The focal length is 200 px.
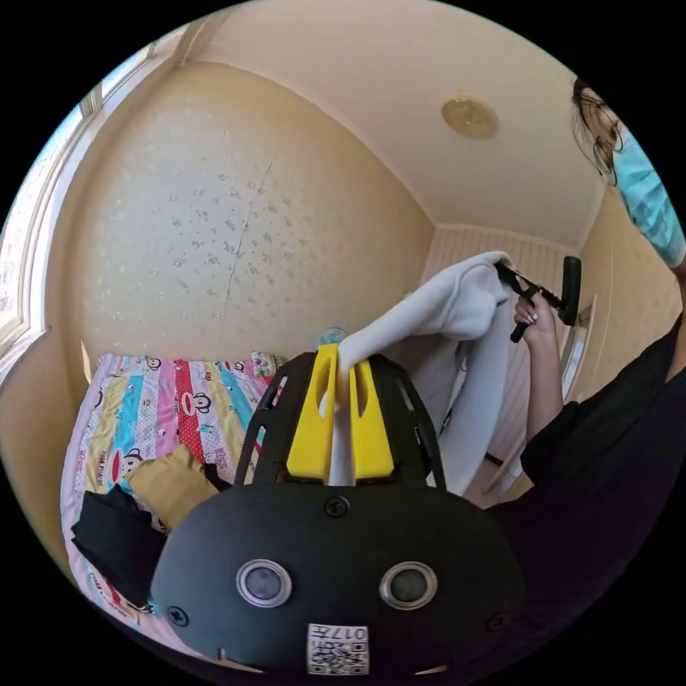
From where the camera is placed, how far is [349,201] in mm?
1688

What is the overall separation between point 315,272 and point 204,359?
127.3 centimetres

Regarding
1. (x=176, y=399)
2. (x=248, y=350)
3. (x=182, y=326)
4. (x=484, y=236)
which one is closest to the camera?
(x=176, y=399)

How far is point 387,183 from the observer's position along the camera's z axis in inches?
72.45

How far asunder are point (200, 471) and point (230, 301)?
1274 millimetres

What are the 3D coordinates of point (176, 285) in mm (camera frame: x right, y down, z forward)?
(-1216, -463, 1102)

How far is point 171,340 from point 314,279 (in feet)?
4.461

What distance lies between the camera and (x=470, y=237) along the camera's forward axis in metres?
2.420

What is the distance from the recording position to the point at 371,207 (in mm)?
1876

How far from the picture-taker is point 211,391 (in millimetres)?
1174

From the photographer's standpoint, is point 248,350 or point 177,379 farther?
point 248,350

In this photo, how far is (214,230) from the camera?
3.666 feet

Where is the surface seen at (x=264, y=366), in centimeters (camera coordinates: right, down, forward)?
(-69.7, 14.8, 165.8)

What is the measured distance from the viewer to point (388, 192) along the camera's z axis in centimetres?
191.4

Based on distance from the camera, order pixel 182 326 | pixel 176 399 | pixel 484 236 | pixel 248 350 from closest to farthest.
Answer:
pixel 176 399 < pixel 182 326 < pixel 248 350 < pixel 484 236

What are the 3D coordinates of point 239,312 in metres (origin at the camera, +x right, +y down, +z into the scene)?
(-0.872, -0.306, 1.514)

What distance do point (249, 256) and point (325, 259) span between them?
734 millimetres

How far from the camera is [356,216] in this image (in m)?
1.813

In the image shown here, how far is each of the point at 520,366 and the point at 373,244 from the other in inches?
94.00

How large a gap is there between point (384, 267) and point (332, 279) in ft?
2.644
